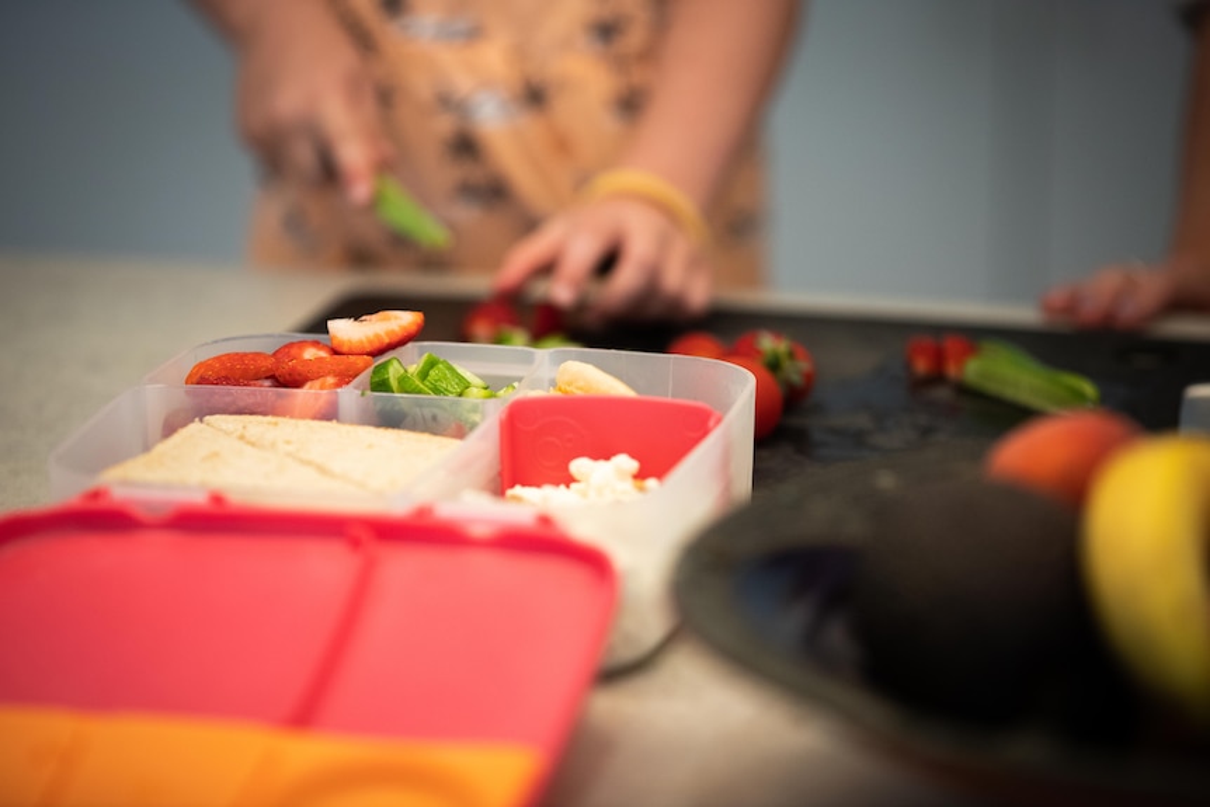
Input: Estimate how far the crumbled white cheese near x=588, y=483 lies from the orange nectarine near x=1060, y=451 in the physical scene. Use cm. Reply in plain English.
Output: The direct distance between the orange nectarine near x=1060, y=451 and the crumbled white cheese near x=588, y=483 works out to 20 centimetres.
Input: From where the camera sits, does the red silicone container near x=595, y=435 lie nearer than the orange nectarine?
Output: No.
Input: Which is nearer to us in this shot, the white bread sandwich near x=285, y=458 or the dark avocado? Reply in plain English.
Output: Weighing the white bread sandwich near x=285, y=458 against the dark avocado for camera distance, the nearer is the dark avocado.
Input: Estimate the camera's range to the surface at x=952, y=663. Use cm. Reply in plain English.
Output: The estimated depth of the surface at x=952, y=663 from the camera is 53 centimetres.
Input: The surface at x=1143, y=576 vs the clear plastic lunch box: is the first one farther from the camera?
Output: No.
Input: Is the surface at x=889, y=647 at a shallower depth than the crumbled white cheese?
Output: Yes.
Input: From where this photo was taken, how far away is the surface at x=788, y=615 (cm)? Reply in plain English.
Output: The camera sees the surface at x=788, y=615 at a depth of 57 centimetres.
Input: What's the spatial distance between the white bread sandwich near x=285, y=458 and the clear plastic lunch box near x=482, y=451 (cm)? Reply in plain English.
Output: The Euclidean distance from the white bread sandwich near x=285, y=458 to the clear plastic lunch box near x=482, y=451 measures 7 centimetres.
